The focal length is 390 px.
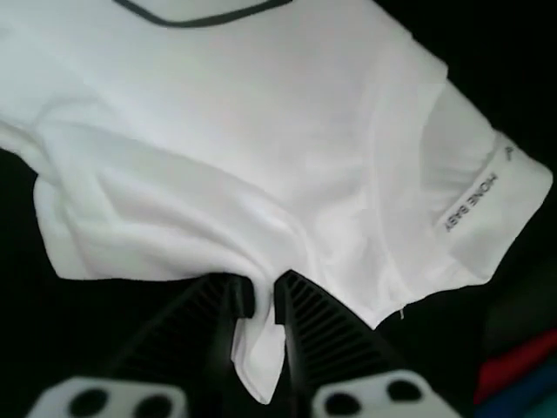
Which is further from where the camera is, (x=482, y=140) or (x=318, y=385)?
(x=482, y=140)

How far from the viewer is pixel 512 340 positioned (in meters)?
0.190

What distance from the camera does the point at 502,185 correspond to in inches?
6.05

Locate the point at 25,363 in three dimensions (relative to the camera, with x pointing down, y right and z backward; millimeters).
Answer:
(79, -123, -195)

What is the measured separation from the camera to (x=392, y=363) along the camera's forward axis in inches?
3.27

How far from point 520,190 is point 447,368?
0.337ft

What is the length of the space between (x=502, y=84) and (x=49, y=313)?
22.1 centimetres

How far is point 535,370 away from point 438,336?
0.138 ft

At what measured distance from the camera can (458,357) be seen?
20.1cm

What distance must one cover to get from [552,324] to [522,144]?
0.089m

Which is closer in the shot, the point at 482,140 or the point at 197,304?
the point at 197,304

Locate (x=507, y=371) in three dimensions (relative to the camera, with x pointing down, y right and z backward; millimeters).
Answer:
(77, 107, -180)

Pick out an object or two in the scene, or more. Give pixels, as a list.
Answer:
- white shirt (217,131)

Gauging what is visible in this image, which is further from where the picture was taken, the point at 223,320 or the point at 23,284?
the point at 23,284

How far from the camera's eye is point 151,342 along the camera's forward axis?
0.089 metres

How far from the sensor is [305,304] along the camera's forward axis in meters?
0.104

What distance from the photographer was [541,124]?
0.165 metres

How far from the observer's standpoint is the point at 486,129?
150mm
